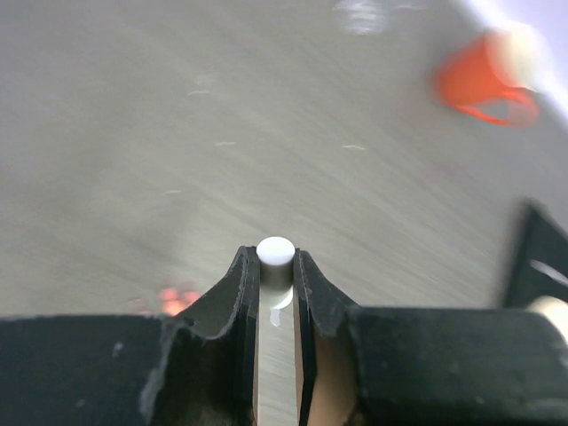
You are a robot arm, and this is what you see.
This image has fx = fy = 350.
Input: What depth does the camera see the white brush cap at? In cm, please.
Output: 13.5
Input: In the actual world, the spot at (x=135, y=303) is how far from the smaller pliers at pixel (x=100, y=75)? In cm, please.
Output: No smaller pliers in view
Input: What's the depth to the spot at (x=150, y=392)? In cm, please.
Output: 3.1
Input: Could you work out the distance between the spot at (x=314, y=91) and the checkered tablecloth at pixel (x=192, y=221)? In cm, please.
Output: Not in view
